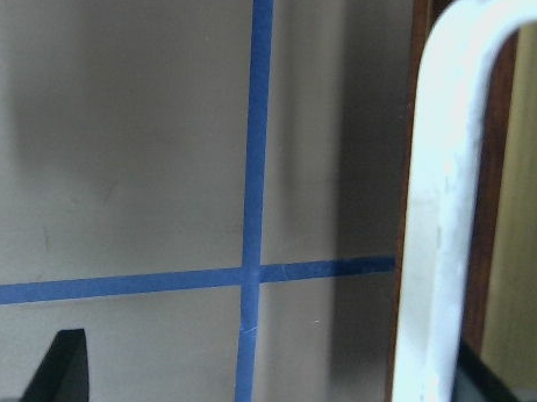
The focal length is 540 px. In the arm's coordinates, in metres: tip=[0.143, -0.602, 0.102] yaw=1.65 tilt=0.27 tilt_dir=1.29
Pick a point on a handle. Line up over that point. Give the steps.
Handle: pixel (436, 213)
Going straight down, the gripper lands at: (177, 219)
Offset right in the picture ≈ 0.035 m
Offset up in the picture ≈ 0.046 m
Picture right, in the arm's axes = (cos(yaw), sin(yaw)) = (cos(1.65), sin(1.65)) = (-0.079, 0.997)
Picture up, in the arm's axes = (-sin(yaw), cos(yaw)) = (-0.997, -0.079)
Move = offset right * picture right + offset up * picture up = 0.035 * (-0.079, 0.997) + 0.046 * (-0.997, -0.079) = (-0.049, 0.031) m
New position = tip + move = (0.143, -0.602) + (-0.049, 0.031) = (0.094, -0.571) m
Distance to move = sqrt((-0.049)^2 + 0.031^2) = 0.058 m
Lined up before moving (within 0.02 m)? 0.058 >= 0.02, so no
